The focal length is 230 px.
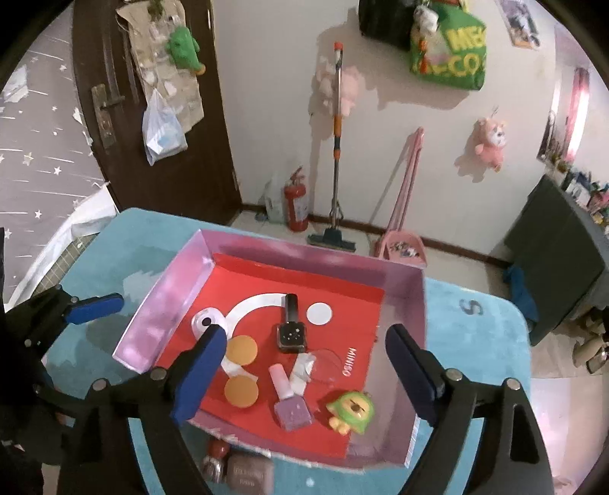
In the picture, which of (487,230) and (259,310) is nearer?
(259,310)

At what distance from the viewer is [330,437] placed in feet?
0.63

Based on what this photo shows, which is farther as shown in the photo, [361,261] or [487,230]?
[487,230]

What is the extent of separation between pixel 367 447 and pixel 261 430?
114 mm

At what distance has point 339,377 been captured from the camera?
0.24 meters

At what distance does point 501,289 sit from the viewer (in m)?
1.11

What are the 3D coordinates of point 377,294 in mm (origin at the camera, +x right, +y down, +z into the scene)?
(92, 38, 284)

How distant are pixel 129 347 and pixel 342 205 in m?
1.30

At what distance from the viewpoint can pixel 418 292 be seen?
0.25m

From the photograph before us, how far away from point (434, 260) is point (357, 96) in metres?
1.03

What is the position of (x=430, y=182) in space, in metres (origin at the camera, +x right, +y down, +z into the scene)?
(0.655, -0.427, 1.037)

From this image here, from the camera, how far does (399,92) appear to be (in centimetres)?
76.4

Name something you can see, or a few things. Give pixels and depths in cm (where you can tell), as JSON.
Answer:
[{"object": "black nail polish bottle", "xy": [290, 331], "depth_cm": 26.1}, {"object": "teal table cover", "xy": [475, 343], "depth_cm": 24.8}, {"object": "tray", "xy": [175, 301], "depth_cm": 28.6}, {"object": "white case", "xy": [205, 323]}]

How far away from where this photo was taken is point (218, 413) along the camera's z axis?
21.0 cm

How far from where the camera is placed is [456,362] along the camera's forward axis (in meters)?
0.24

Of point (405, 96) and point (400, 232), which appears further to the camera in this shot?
point (400, 232)

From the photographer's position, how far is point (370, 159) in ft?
3.52

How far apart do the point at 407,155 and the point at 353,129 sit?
0.977ft
